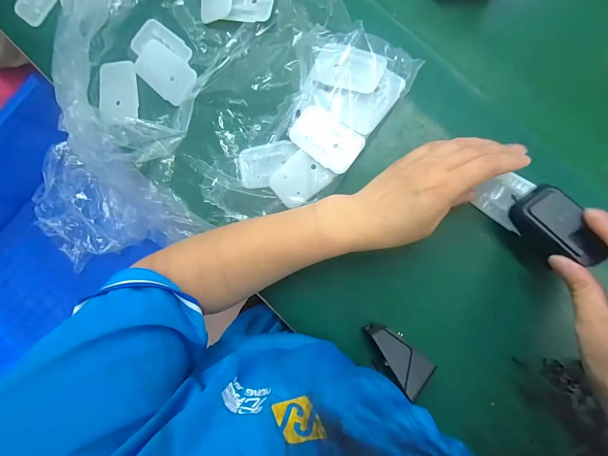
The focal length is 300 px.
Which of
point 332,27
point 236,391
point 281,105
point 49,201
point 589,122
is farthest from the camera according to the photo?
point 589,122

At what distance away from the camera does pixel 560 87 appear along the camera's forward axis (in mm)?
657

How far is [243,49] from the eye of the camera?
31.9 centimetres

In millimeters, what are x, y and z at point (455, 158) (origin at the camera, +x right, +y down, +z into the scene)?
(119, -54, 238)

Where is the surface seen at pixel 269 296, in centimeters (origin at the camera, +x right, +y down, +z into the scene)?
(-3.6, 7.2, 32.2)

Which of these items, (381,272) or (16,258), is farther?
(16,258)

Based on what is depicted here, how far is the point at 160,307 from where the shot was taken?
0.730 ft

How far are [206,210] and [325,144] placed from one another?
14.5 centimetres

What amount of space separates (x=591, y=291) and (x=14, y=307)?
973 mm

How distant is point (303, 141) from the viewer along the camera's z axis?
1.003 ft

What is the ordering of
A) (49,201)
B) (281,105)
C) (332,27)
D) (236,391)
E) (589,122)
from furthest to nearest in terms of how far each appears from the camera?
(589,122) → (49,201) → (281,105) → (332,27) → (236,391)

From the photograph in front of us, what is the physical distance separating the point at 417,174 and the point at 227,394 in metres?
0.202

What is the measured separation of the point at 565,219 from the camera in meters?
0.234

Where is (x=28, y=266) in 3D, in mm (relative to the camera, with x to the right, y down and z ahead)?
(-627, 88, 697)

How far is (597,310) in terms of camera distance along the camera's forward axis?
210 mm

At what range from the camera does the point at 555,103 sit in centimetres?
67.8

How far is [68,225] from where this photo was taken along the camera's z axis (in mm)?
578

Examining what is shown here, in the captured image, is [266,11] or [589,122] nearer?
[266,11]

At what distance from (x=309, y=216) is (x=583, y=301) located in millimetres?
211

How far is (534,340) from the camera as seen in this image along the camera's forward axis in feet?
0.931

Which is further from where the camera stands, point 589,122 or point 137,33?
point 589,122

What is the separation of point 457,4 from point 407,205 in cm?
23.9

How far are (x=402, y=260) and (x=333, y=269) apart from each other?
74 millimetres
